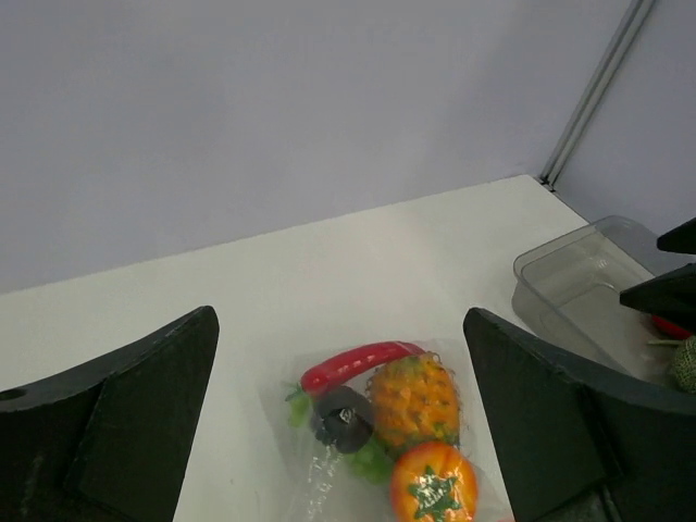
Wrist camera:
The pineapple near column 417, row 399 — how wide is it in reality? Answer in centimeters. Approx. 9.1 centimeters
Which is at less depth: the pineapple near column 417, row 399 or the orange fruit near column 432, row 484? The orange fruit
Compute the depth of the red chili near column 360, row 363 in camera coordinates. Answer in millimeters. Approx. 462 millimeters
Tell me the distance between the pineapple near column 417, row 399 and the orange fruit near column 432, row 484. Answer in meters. Approx. 0.083 meters
